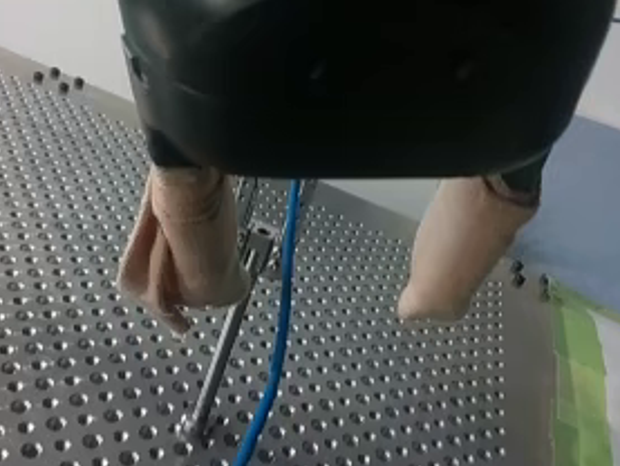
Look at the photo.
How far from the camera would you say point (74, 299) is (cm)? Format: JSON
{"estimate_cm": 42.2}

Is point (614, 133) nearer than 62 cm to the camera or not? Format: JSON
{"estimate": false}

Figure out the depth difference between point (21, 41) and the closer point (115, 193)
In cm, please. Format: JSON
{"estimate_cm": 63.3}

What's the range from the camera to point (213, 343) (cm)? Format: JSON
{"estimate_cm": 42.9}

